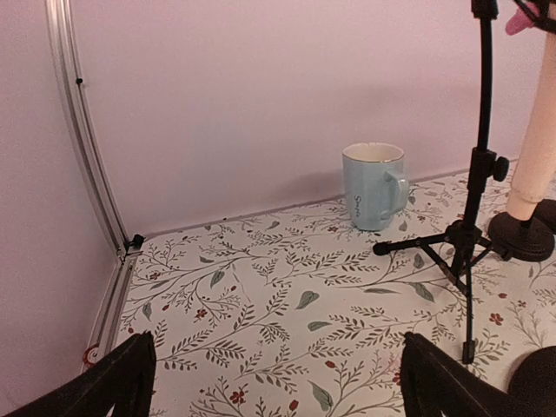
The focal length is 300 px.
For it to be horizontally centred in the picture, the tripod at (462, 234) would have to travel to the left.
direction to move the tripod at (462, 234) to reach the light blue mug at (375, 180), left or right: left
